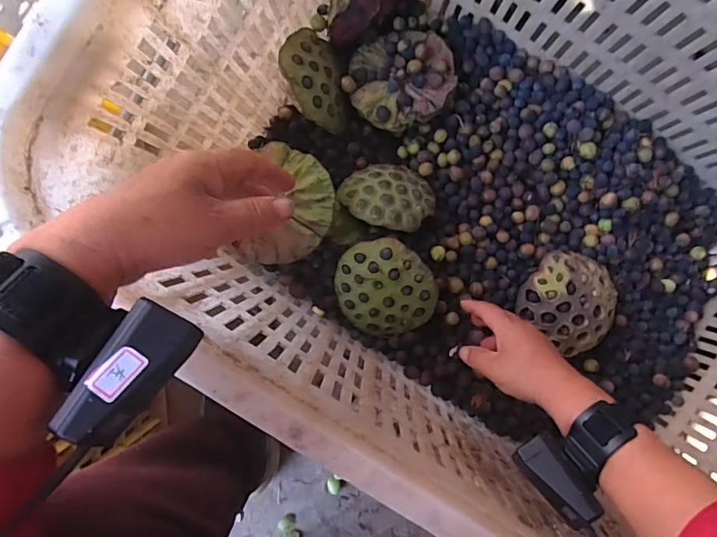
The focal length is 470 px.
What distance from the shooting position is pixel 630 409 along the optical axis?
0.56m

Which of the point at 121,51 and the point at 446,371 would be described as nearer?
the point at 121,51

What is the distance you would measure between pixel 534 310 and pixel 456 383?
0.13m

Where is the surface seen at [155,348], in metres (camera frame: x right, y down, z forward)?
(-0.097, 0.038, 0.235)

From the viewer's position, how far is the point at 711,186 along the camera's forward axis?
0.59m

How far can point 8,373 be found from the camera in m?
0.21

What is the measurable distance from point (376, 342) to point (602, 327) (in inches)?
10.44

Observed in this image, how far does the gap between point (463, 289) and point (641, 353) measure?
0.24 metres

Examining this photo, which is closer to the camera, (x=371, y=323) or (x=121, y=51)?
(x=121, y=51)

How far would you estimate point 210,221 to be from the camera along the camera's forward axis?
10.66 inches

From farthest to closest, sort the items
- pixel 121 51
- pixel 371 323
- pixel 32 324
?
pixel 371 323 > pixel 121 51 > pixel 32 324

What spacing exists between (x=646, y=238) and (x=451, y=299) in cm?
26.1

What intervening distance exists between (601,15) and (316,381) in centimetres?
46.4

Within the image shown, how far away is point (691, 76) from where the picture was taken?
468 millimetres

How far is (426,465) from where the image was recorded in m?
0.36

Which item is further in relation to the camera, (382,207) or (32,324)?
(382,207)

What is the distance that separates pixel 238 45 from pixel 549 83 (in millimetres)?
375

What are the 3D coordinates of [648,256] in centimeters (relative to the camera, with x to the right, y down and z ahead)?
(37.1, -1.5, 58.1)

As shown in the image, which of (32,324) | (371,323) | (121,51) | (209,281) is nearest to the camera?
(32,324)

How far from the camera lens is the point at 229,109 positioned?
54.3 centimetres

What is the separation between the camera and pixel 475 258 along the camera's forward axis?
59.0 cm

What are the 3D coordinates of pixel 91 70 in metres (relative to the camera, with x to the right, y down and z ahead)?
(-0.187, -0.140, 0.350)

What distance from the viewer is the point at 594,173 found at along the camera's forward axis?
568 mm
